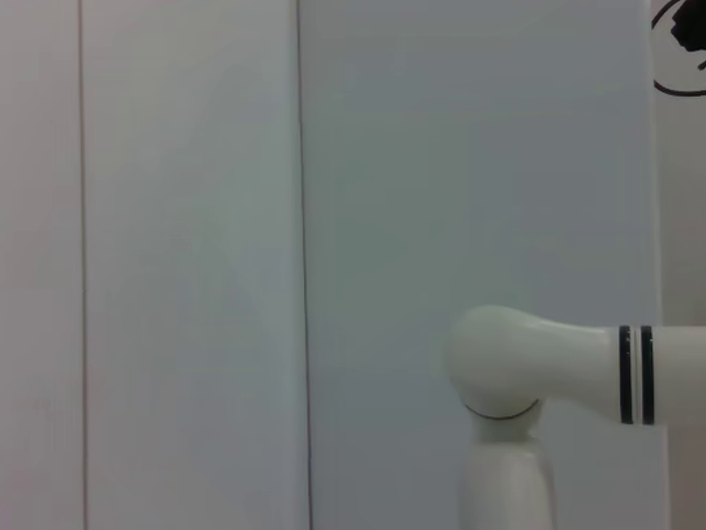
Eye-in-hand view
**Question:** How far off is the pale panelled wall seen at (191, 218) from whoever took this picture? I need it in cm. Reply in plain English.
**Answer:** Measured from the camera, the pale panelled wall seen at (191, 218) is 70.1 cm away.

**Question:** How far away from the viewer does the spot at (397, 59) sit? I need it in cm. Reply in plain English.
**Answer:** In this image, the depth of the spot at (397, 59) is roughly 87.9 cm.

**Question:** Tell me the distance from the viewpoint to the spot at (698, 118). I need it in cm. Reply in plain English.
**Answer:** The spot at (698, 118) has a depth from the camera of 160.9 cm.

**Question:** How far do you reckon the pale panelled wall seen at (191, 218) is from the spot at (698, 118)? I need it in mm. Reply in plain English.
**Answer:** Measured in 3D, the distance from the pale panelled wall seen at (191, 218) to the spot at (698, 118) is 1254 mm.

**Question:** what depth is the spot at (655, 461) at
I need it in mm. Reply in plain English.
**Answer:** Measured from the camera, the spot at (655, 461) is 788 mm away.

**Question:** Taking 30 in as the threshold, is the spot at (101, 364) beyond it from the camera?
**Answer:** No

